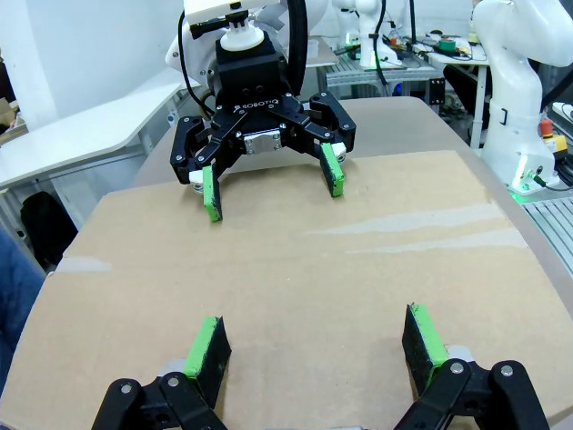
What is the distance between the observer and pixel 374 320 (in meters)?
0.15

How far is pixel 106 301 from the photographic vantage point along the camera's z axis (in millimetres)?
184

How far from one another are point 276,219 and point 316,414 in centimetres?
14.2

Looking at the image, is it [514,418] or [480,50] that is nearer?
[514,418]

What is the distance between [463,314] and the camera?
0.14 m

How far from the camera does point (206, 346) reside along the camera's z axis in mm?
116

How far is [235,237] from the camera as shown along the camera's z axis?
0.23 metres

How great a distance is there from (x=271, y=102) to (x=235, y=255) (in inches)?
5.52

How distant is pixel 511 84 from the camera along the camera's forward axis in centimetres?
49.2

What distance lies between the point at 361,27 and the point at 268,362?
169.0 cm

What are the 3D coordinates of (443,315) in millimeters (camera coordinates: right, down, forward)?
(77, 49, 145)

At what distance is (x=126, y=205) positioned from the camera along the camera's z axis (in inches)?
11.17

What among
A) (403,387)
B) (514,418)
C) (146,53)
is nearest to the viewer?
(514,418)

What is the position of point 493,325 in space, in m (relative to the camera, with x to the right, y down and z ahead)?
(0.102, 0.054, 0.134)

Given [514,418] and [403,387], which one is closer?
[514,418]

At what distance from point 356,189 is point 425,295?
112 mm

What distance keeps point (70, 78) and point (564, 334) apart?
1.97 metres

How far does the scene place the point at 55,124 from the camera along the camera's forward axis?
1.11 m

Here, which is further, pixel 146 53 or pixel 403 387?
pixel 146 53

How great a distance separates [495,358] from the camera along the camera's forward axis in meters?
0.12

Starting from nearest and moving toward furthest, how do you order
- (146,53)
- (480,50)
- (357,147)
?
(357,147) < (480,50) < (146,53)

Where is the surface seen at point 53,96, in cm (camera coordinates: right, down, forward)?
(-115.2, -58.8, 127.4)

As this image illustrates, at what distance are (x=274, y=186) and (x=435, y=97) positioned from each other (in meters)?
1.53
